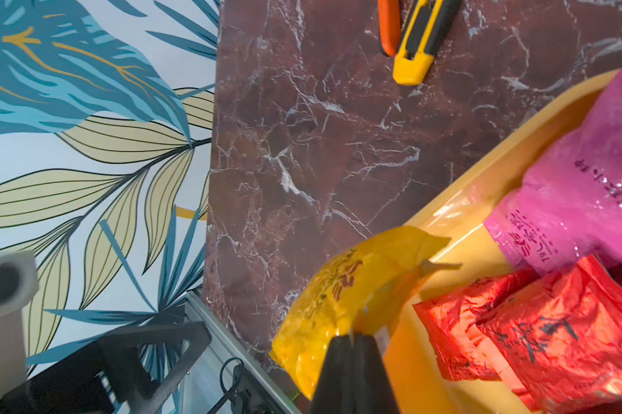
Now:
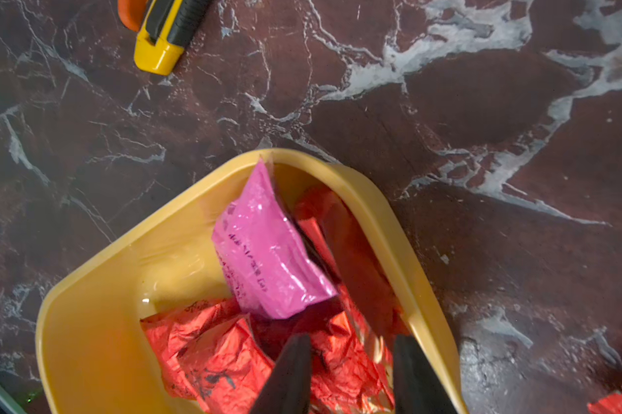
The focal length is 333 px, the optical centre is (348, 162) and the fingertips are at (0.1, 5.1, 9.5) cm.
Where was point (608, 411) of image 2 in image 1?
out of view
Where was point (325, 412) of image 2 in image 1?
out of view
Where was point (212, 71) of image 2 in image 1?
[461, 69]
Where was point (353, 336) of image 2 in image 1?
out of view
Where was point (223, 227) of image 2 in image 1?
[559, 161]
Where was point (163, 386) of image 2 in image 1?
[441, 373]
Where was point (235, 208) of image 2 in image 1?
[581, 134]
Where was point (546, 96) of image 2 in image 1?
out of view
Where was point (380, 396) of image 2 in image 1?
out of view
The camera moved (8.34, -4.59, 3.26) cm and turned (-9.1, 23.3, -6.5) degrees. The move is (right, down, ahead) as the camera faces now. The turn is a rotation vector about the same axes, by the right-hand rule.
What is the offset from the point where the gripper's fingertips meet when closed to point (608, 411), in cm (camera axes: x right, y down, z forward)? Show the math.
In image 1: out of view, so can't triangulate
Depth by eye: about 14.2 cm
Right of the camera: about 11.1 cm
Down from the camera: about 10.0 cm
Offset = (right, down, depth) - fingertips = (11.1, 10.0, 14.2) - (0.1, 5.1, 9.5) = (11.0, 4.9, 4.7) cm
Would closing now pinch that exact spot? no
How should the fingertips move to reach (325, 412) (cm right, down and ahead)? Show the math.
In image 1: out of view, so can't triangulate
Depth by eye: about 17.6 cm
Right of the camera: about -1.2 cm
Down from the camera: about 12.3 cm
Offset = (right, down, depth) - fingertips = (-1.2, 12.3, 17.6) - (0.1, 5.1, 9.5) = (-1.3, 7.2, 8.1) cm
Would closing now pinch that exact spot? no
